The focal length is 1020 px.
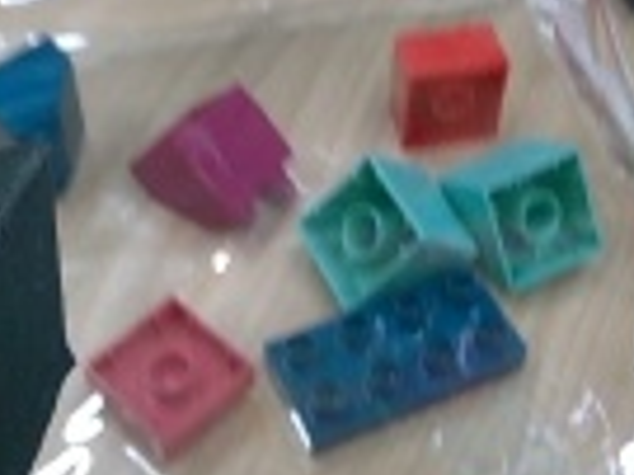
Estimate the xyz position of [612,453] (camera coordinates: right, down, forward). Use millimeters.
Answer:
(76, 56, 263)

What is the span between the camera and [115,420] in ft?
0.872

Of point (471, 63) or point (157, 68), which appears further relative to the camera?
point (157, 68)

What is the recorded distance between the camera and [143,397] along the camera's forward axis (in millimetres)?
259

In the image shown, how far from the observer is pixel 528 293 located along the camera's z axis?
0.968ft

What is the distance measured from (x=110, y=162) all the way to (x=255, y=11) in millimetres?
88

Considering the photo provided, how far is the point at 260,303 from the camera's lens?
29.0 cm

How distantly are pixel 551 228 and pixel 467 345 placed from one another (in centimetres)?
4.4

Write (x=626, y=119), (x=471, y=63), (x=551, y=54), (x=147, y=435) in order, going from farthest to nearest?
(x=551, y=54) > (x=626, y=119) > (x=471, y=63) > (x=147, y=435)

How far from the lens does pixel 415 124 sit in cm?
32.1

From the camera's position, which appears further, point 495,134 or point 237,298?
point 495,134

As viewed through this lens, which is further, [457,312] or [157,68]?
[157,68]

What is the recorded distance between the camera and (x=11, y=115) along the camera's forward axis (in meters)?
0.290

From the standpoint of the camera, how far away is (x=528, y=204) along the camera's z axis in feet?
0.954

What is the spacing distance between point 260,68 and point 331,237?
87 mm

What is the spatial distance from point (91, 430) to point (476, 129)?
0.152 meters

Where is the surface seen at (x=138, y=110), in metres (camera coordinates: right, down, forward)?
(-0.059, -0.042, 0.339)

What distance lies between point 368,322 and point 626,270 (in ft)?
0.277

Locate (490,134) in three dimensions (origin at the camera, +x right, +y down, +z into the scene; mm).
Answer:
(56, -33, 329)

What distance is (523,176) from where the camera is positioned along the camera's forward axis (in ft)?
0.921

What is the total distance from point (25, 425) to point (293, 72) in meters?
0.267

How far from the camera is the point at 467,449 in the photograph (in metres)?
0.263

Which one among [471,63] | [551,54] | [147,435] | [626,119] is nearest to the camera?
[147,435]
